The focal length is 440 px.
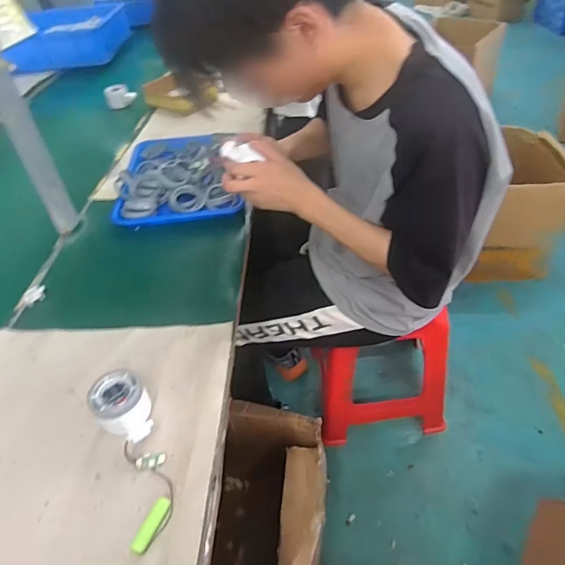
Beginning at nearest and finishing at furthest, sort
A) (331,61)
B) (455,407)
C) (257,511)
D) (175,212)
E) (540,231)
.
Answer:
1. (331,61)
2. (175,212)
3. (257,511)
4. (455,407)
5. (540,231)

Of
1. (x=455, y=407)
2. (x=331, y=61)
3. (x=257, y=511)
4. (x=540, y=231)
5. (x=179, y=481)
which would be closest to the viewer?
(x=179, y=481)

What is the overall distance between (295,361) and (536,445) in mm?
747

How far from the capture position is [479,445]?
1.285m

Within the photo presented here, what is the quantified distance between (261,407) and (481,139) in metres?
0.762

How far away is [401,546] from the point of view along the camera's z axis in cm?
110.4

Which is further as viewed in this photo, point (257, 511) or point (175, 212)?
point (257, 511)

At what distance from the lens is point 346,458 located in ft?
4.191

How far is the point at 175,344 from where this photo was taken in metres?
0.632

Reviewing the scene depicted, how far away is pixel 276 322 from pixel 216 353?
0.981 feet

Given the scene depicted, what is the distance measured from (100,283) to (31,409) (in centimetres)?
24.0

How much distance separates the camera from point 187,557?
440 mm

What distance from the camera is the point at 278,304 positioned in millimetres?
906

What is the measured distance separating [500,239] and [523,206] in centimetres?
20.0

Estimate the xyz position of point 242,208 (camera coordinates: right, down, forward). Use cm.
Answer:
(-7.6, -14.8, 85.2)

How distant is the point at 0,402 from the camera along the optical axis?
59.3 cm

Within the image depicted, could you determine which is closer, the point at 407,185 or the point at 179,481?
the point at 179,481

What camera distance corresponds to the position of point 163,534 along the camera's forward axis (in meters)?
0.456

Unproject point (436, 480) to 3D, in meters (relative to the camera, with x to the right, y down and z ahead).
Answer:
(0.428, 0.543, 1.218)

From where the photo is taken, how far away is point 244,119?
1173 millimetres

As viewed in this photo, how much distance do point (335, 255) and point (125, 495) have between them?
0.528m

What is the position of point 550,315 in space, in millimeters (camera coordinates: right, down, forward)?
(1085, 130, 1705)

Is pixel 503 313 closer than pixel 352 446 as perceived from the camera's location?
No
